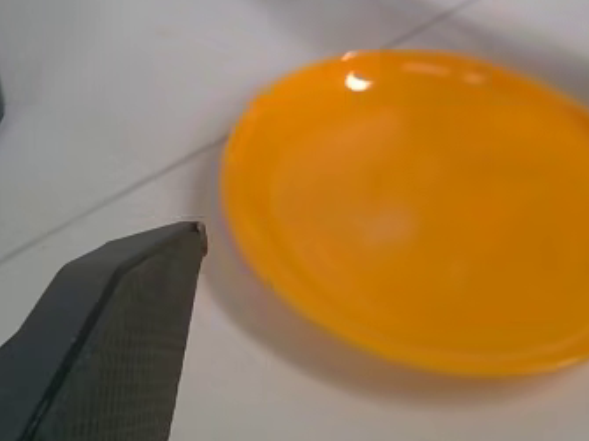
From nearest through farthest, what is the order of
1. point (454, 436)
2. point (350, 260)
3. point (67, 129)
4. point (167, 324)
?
1. point (167, 324)
2. point (454, 436)
3. point (350, 260)
4. point (67, 129)

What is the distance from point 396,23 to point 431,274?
207 mm

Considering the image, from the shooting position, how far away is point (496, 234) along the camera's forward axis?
0.992 ft

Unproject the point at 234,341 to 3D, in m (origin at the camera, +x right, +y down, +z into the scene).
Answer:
(-0.021, 0.045, 0.263)

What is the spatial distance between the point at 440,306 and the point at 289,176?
9.2 cm

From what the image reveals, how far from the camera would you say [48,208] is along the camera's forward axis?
309 mm

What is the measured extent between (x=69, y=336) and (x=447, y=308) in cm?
22.1

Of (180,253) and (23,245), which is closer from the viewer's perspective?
(180,253)

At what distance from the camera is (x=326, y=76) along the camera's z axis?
35.7 centimetres

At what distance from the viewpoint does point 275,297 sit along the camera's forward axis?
0.279 meters

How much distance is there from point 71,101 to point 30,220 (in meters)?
0.080

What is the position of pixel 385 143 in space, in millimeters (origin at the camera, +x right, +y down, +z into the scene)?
(46, -38, 342)

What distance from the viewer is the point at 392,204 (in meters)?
0.312

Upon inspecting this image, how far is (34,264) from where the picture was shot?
0.942 feet

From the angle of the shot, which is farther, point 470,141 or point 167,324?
point 470,141

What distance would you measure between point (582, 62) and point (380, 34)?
0.423 feet

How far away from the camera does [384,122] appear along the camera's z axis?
1.156 feet

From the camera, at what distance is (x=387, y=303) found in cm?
27.1

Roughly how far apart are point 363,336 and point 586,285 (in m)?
0.104

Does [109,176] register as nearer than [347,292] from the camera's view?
No

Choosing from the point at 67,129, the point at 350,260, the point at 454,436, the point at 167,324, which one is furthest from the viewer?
the point at 67,129

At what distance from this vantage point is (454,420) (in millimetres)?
244

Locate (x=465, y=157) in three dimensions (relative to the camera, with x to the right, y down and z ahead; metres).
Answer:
(0.085, -0.031, 0.338)
